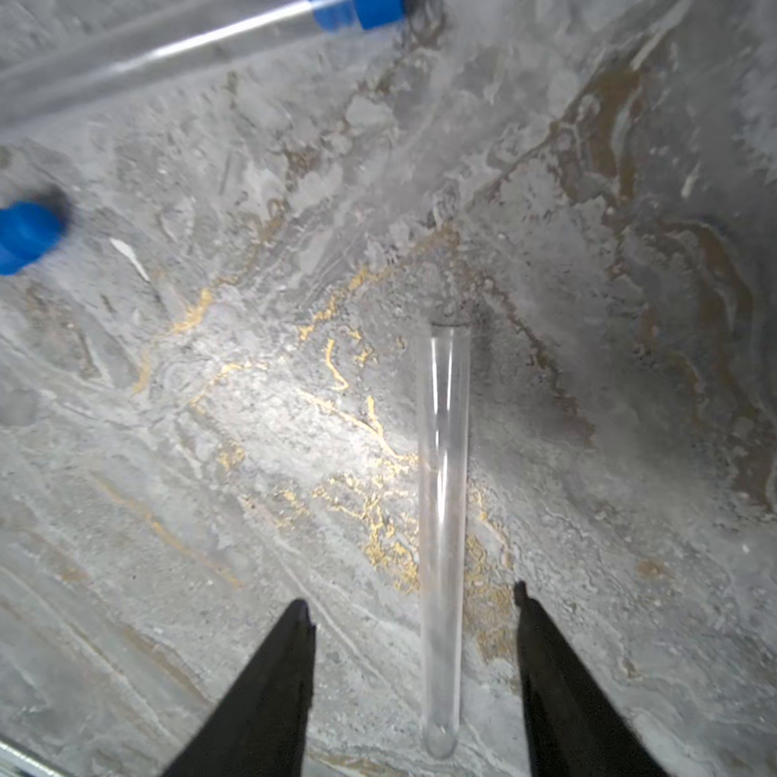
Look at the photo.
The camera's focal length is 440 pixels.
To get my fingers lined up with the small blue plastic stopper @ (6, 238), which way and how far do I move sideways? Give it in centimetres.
Approximately 11.5 cm left.
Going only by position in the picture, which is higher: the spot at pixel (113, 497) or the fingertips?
In the picture, the spot at pixel (113, 497) appears higher than the fingertips.
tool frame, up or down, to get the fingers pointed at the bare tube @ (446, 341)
It's up.
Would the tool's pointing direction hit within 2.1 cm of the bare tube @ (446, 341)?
no
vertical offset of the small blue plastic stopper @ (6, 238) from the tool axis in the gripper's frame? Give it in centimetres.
It's 6.7 cm up in the gripper's frame.
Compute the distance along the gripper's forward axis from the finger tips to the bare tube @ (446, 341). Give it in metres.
0.057 m in the pointing direction.
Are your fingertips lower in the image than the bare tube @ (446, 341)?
Yes.
